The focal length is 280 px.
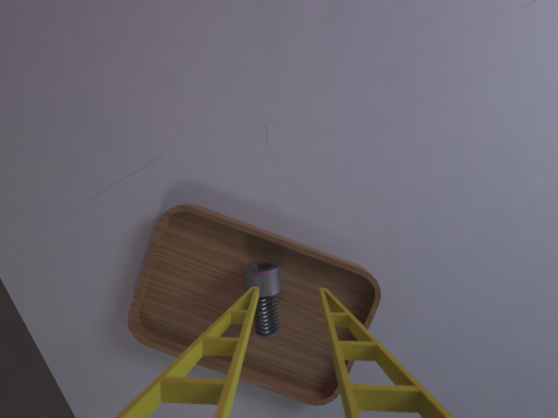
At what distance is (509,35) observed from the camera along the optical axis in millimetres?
214

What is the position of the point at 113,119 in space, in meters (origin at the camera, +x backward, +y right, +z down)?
(-0.228, -0.134, -0.072)

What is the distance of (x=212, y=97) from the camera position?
8.83 inches

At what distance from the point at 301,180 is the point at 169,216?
109 mm

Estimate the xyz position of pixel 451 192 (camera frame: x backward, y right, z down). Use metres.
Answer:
(-0.228, 0.139, -0.014)

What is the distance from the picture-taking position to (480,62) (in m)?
0.216

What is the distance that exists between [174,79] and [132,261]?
0.155 meters

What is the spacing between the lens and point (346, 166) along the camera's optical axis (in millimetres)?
228

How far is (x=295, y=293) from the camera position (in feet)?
0.779

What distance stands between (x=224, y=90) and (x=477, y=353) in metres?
0.307

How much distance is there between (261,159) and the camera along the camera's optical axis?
229 millimetres

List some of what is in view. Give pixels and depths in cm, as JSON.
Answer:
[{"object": "tray", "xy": [212, 282], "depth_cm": 23.8}, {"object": "bolt", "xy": [266, 300], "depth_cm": 21.4}]

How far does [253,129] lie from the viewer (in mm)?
226

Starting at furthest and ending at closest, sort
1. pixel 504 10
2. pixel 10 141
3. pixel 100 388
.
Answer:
pixel 100 388, pixel 10 141, pixel 504 10

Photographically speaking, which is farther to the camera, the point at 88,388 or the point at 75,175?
the point at 88,388

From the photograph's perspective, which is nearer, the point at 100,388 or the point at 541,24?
the point at 541,24

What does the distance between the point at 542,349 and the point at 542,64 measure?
0.233 meters

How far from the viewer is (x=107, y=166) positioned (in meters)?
0.232
